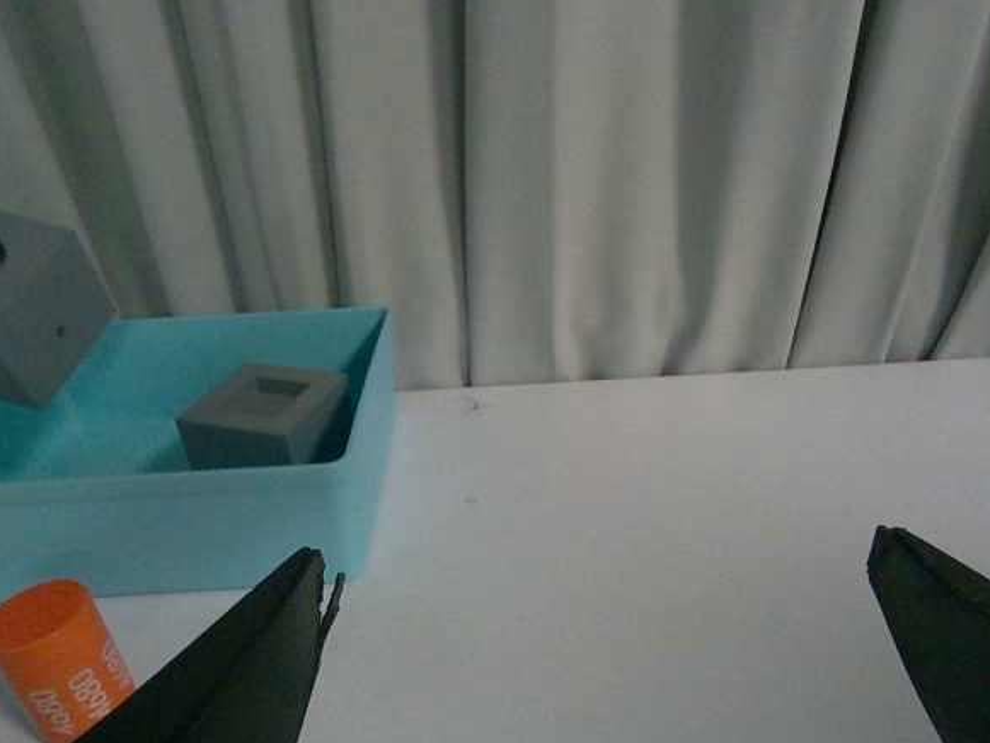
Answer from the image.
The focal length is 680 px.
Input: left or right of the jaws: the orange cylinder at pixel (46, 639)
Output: Left.
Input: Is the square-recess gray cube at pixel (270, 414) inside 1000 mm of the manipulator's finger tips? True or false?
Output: True.
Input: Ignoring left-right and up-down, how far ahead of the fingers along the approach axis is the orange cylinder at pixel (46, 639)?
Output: 148 mm.
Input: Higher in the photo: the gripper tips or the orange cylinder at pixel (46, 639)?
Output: The gripper tips.
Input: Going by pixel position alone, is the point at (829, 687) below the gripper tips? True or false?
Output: True.
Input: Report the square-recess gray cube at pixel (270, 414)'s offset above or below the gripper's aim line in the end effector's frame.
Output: Down by 187 mm.
